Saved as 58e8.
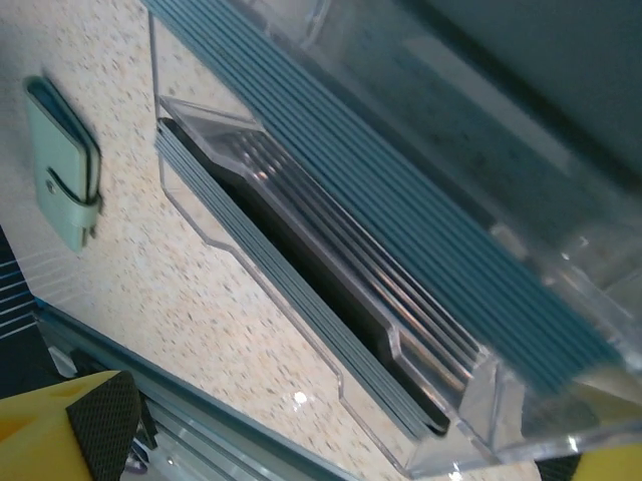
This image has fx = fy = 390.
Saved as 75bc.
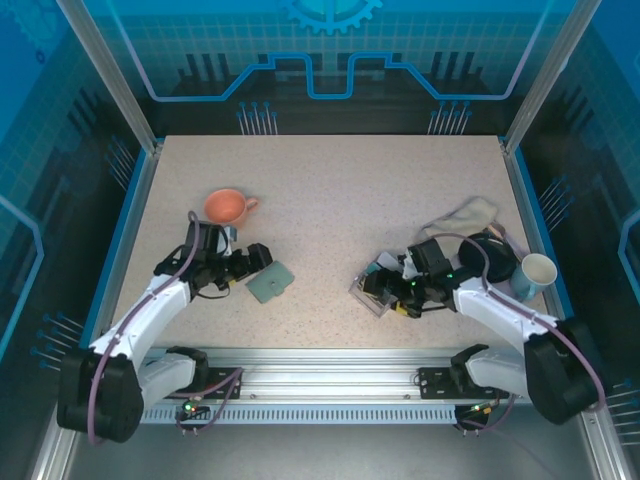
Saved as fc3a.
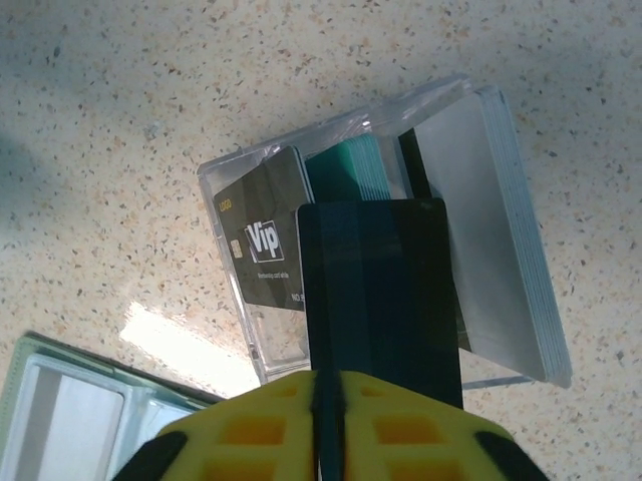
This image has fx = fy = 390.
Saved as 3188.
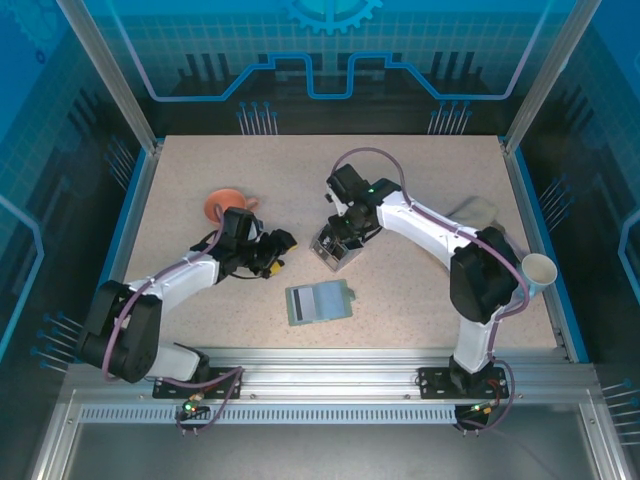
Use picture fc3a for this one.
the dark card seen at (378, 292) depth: 0.122 m
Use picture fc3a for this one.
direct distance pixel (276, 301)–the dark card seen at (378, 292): 0.052 m
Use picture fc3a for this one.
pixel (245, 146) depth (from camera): 0.194 m
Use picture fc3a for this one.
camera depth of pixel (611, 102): 0.175 m
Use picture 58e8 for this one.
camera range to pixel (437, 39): 0.096 m
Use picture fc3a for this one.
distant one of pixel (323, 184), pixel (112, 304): pixel (112, 304)
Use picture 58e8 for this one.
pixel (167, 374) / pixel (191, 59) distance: 0.255 m
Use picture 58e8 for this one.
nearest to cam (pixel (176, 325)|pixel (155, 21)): pixel (155, 21)
